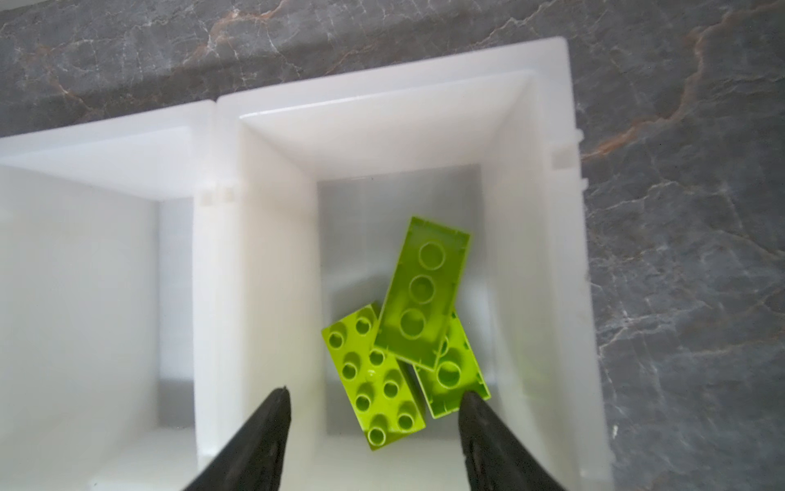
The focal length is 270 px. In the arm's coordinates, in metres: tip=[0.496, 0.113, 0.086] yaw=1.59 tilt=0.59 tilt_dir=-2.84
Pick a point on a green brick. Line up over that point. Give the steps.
Green brick: pixel (456, 375)
Where the gripper would land: (388, 362)
Offset right in the picture ≈ 0.034 m
Offset up in the picture ≈ -0.007 m
Picture right, in the arm's axes = (cos(yaw), sin(yaw)) = (cos(1.59), sin(1.59)) = (-0.019, 1.000)
Picture up, in the arm's axes = (-sin(yaw), cos(yaw)) = (-1.000, -0.019)
Move = offset right · picture right + offset up · picture up = 0.034 · (-0.019, 1.000) + (-0.007) · (-1.000, -0.019) = (0.006, 0.034) m
Target = tip + move = (0.496, 0.113) + (0.006, 0.034) = (0.502, 0.147) m
Length of the move = √(0.006² + 0.034²) = 0.035 m
Lined up before moving (within 0.02 m)? 0.035 ≥ 0.02, so no
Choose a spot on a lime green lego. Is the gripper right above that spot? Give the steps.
Lime green lego: pixel (382, 393)
Where the gripper would land: (388, 362)
Offset right in the picture ≈ -0.002 m
Offset up in the picture ≈ -0.014 m
Picture right, in the arm's axes = (cos(yaw), sin(yaw)) = (cos(1.59), sin(1.59)) = (-0.019, 1.000)
Picture up, in the arm's axes = (-sin(yaw), cos(yaw)) = (-1.000, -0.019)
Move = offset right · picture right + offset up · picture up = -0.002 · (-0.019, 1.000) + (-0.014) · (-1.000, -0.019) = (0.014, -0.002) m
Target = tip + move = (0.496, 0.113) + (0.014, -0.002) = (0.510, 0.111) m
Length of the move = √(0.014² + (-0.002)²) = 0.014 m
Lined up (within 0.02 m)? 0.014 < 0.02, so yes
